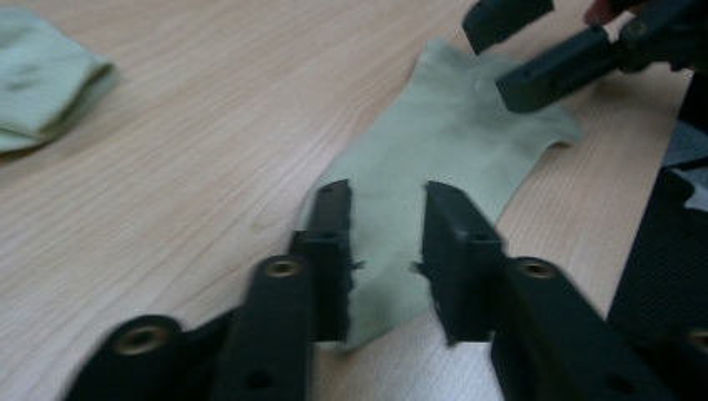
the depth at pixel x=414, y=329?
About 4.9 in

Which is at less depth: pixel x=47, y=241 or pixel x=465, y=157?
Pixel x=47, y=241

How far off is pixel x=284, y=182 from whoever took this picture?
About 6.0 in

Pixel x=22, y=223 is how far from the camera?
About 5.0 in

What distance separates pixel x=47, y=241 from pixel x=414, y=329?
About 5.2 in

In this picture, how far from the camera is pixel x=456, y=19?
About 9.7 in

